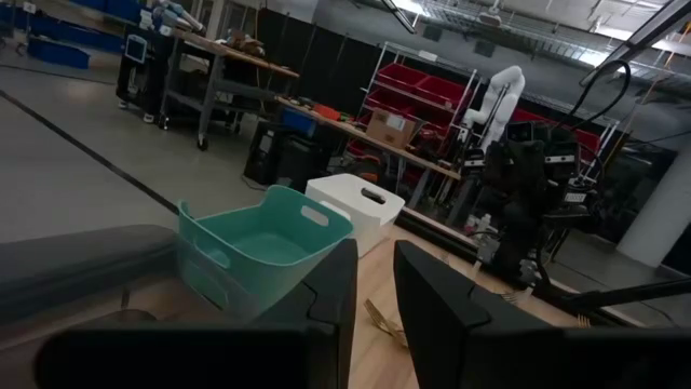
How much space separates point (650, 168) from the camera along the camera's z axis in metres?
3.785

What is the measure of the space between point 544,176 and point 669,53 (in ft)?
13.083

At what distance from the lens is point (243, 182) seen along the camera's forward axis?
10.110ft

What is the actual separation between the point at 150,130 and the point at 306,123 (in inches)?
62.50

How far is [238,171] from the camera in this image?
10.829 ft

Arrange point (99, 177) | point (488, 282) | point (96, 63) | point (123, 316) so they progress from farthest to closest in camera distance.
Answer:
point (96, 63), point (99, 177), point (488, 282), point (123, 316)

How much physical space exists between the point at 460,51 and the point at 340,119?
6.654 feet

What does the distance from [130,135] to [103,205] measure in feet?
4.785

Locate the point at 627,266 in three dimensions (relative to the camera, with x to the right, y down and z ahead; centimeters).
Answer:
(324.4, 79.1, 400.7)

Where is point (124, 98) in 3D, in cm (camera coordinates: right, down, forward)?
(-246.5, -109.5, 382.6)

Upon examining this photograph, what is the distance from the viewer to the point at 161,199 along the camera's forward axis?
2253 mm

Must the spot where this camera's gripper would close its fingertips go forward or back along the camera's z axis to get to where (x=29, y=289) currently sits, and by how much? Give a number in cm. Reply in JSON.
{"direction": "forward", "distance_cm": 13.6}

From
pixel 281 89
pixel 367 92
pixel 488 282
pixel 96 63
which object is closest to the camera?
pixel 488 282

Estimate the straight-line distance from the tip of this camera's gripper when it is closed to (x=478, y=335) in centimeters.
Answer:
5.6

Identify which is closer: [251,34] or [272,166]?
[272,166]

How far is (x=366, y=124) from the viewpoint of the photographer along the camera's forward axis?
3142 millimetres

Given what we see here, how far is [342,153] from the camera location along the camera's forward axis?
134.26 inches

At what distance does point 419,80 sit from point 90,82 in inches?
156.16

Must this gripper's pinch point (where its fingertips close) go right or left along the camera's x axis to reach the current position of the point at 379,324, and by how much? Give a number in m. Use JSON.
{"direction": "right", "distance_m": 0.029}

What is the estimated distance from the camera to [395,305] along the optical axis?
484 millimetres

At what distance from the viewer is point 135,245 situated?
28.5cm

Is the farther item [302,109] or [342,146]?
[342,146]

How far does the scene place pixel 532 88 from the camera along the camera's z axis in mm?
3969

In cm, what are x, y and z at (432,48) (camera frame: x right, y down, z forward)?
(102.9, -182.5, 424.2)

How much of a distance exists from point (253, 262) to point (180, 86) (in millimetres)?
4038

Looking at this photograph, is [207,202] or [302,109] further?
[302,109]

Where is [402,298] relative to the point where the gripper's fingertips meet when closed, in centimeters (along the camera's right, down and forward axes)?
(0.4, 0.8, -1.7)
